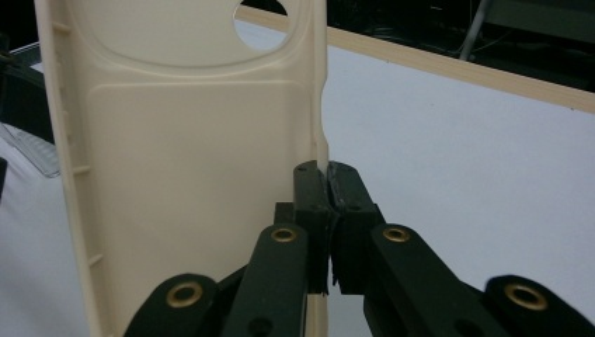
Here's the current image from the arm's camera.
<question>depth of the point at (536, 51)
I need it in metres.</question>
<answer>1.62 m</answer>
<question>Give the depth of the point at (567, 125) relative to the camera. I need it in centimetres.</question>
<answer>29 cm</answer>
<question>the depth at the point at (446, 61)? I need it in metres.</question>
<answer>0.43 m</answer>
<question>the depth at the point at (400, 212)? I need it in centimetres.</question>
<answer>23 cm</answer>
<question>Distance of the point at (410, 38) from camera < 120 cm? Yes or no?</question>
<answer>no</answer>
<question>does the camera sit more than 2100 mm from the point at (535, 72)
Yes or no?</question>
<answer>no</answer>
